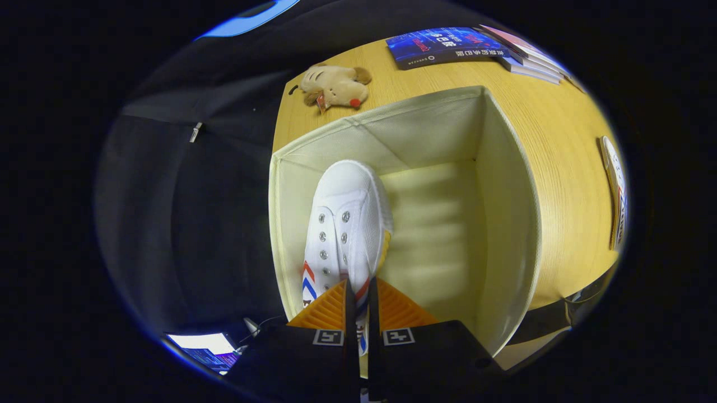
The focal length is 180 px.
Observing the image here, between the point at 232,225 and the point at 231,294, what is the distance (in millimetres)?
380

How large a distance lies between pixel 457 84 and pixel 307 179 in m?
0.32

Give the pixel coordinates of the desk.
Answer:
(566, 184)

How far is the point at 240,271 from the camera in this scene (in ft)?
2.11

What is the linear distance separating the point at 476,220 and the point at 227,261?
0.87 meters

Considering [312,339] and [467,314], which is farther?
[467,314]

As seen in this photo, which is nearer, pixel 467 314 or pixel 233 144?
pixel 467 314

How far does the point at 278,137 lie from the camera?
454 mm

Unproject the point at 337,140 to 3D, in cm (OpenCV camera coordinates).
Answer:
(-2.2, -6.7, 14.6)

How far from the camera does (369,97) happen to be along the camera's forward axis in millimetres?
309

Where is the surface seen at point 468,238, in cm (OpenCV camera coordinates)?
(14.3, 4.6, 21.8)

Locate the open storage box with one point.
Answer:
[509,184]

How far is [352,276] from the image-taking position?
5.19 inches

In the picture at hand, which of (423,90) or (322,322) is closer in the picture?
(322,322)

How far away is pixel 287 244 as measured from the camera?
0.18m

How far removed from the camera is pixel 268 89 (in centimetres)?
54.7

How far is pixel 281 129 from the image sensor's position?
1.484ft

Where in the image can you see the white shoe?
(347, 220)

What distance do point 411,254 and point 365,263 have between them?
0.15 meters

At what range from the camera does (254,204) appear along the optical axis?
70.8 cm
